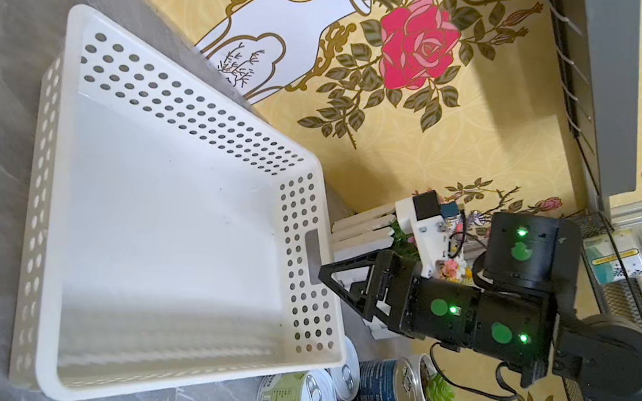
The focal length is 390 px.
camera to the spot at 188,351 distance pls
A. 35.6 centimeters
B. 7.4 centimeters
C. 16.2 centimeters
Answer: A. 35.6 centimeters
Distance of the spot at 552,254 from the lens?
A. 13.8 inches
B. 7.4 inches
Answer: A. 13.8 inches
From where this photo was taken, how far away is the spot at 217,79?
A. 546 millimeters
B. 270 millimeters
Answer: A. 546 millimeters
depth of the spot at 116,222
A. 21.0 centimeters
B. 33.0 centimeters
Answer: B. 33.0 centimeters
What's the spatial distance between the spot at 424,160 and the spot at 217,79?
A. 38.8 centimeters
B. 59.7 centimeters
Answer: A. 38.8 centimeters
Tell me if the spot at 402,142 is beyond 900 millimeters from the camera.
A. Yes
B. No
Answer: B. No
